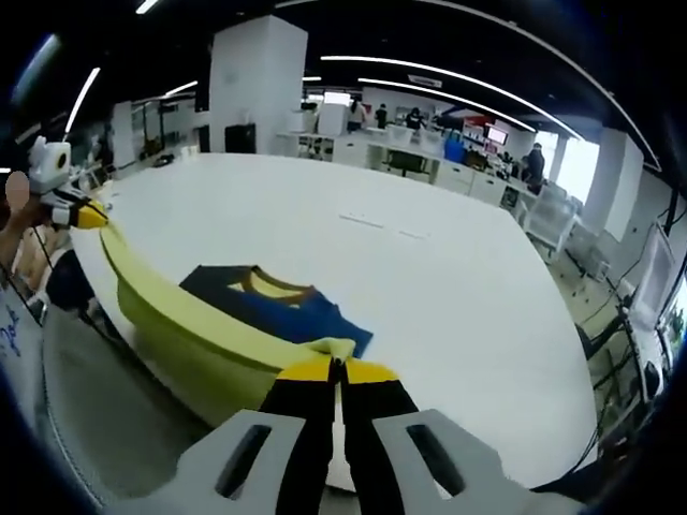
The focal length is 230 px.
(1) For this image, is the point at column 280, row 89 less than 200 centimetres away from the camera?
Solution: No
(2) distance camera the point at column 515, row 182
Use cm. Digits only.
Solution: 201.6
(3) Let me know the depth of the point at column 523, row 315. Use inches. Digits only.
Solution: 14.3
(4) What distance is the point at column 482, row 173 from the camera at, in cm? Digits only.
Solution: 188.7
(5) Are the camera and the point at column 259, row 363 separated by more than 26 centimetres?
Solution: No
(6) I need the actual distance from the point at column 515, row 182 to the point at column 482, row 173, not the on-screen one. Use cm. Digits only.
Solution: 66.3
